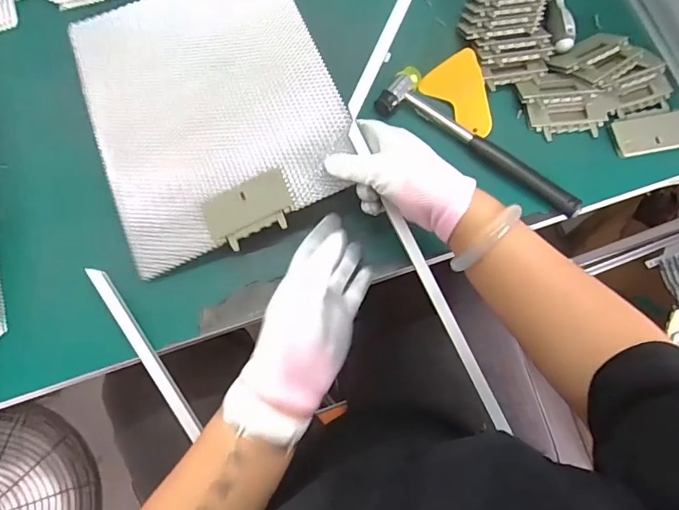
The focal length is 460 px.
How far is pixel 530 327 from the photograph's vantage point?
15.26 inches

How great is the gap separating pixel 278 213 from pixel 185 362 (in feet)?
0.57

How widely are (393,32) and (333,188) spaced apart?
0.16 meters

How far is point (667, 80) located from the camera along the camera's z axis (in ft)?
1.75

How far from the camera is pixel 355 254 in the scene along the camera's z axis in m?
0.45

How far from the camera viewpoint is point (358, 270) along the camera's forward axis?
45.0cm

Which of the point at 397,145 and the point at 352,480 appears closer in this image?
the point at 352,480

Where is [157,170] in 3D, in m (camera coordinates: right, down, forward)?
(-0.186, -0.086, 0.471)

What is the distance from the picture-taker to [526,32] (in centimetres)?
52.5

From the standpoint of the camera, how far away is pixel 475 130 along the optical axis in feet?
1.68

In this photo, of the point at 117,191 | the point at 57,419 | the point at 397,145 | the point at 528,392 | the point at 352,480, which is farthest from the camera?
the point at 57,419

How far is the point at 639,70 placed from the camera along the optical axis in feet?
1.70

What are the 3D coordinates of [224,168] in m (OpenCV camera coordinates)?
(-0.116, -0.086, 0.463)

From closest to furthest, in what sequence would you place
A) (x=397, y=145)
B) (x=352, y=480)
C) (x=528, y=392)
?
(x=352, y=480)
(x=397, y=145)
(x=528, y=392)

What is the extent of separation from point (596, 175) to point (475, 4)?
24.9 cm

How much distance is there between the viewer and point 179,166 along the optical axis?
1.542 feet

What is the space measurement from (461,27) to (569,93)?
145 millimetres

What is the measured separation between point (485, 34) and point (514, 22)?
4.0 centimetres

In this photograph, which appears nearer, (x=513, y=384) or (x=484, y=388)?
(x=484, y=388)

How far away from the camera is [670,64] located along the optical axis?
21.21 inches

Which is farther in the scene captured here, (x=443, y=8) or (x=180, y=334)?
(x=443, y=8)

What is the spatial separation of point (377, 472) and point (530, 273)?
0.20 metres

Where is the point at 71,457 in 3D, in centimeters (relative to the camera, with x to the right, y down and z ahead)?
(-55.0, 41.5, 94.8)
